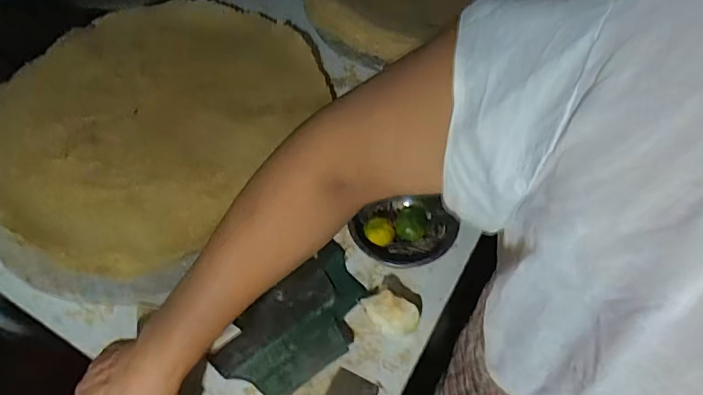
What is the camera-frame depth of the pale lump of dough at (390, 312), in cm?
68.1
